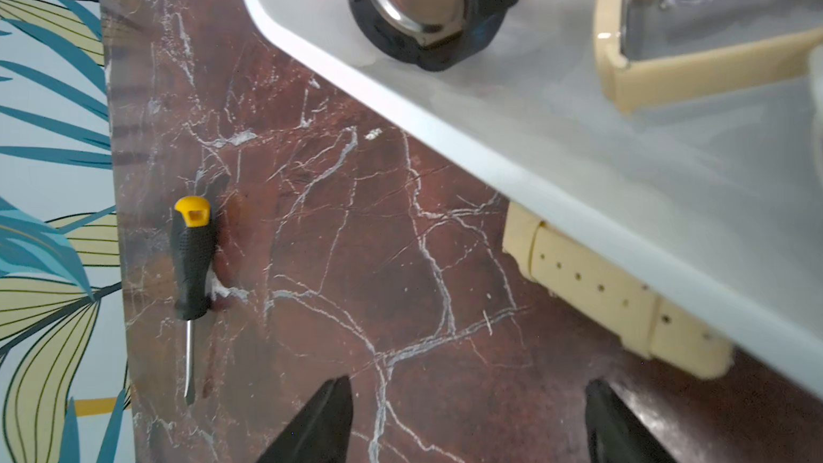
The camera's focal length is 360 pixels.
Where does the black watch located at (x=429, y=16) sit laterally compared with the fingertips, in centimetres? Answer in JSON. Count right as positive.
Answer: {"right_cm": -1.3}
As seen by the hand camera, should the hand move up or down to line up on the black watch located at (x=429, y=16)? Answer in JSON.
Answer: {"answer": "up"}
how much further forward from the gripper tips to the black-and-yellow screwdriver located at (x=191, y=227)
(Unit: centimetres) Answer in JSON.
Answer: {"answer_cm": 15.2}
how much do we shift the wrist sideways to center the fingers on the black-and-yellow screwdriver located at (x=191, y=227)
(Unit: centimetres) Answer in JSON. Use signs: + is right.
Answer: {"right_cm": -19.2}
